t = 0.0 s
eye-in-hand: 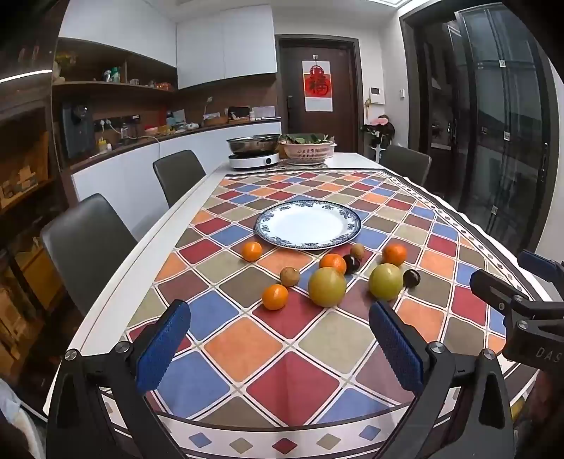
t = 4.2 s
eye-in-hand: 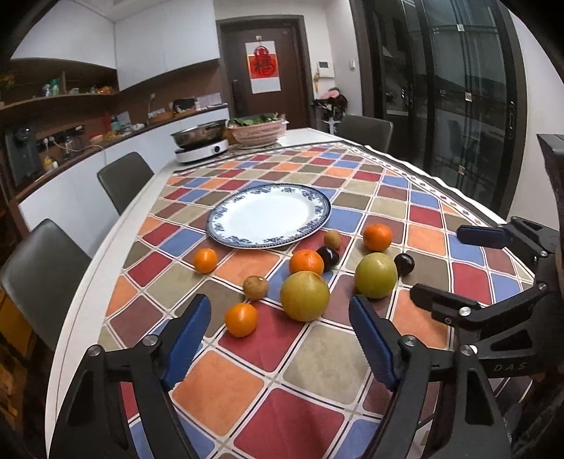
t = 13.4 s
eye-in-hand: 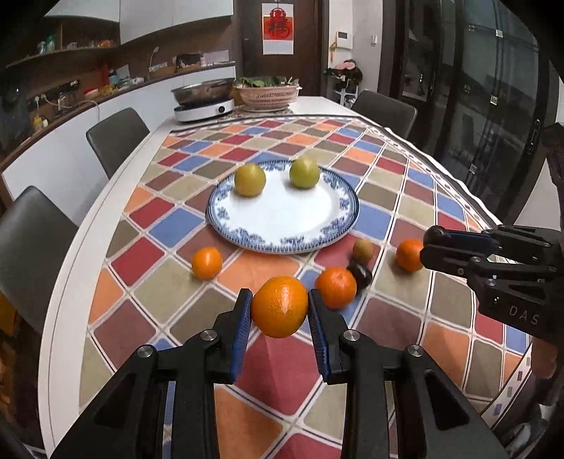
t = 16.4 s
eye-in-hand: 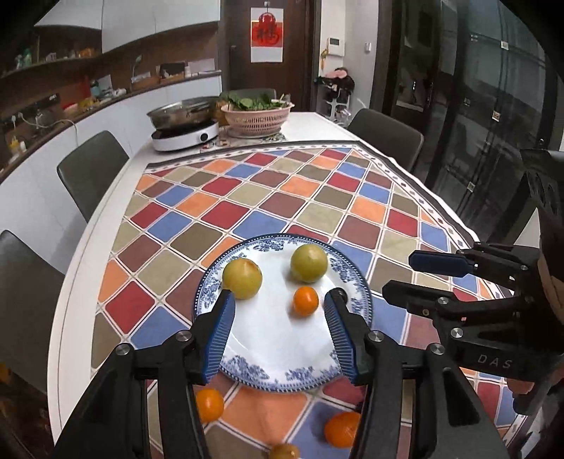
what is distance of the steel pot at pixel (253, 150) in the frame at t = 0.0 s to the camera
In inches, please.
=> 36.5 inches
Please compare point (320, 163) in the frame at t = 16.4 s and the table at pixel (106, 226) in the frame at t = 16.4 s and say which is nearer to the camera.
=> The table at pixel (106, 226) in the frame at t = 16.4 s
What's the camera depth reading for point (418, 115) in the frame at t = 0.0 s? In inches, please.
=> 58.7 inches
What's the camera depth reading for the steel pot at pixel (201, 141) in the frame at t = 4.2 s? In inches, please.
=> 31.4 inches
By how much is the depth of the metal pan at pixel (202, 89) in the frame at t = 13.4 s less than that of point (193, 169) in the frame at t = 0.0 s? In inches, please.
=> 18.3 inches
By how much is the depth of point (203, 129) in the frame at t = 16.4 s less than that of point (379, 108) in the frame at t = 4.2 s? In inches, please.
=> 41.2 inches
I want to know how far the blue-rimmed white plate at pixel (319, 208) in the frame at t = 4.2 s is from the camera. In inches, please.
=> 14.3 inches
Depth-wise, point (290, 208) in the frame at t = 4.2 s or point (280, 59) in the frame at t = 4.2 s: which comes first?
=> Point (290, 208) in the frame at t = 4.2 s
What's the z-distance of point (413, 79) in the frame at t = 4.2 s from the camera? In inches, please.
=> 42.5 inches
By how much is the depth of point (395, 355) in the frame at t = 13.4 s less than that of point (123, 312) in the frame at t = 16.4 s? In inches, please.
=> 6.6 inches
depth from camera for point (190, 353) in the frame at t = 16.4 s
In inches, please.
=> 3.0 inches
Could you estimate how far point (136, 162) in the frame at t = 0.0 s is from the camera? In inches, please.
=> 40.4 inches
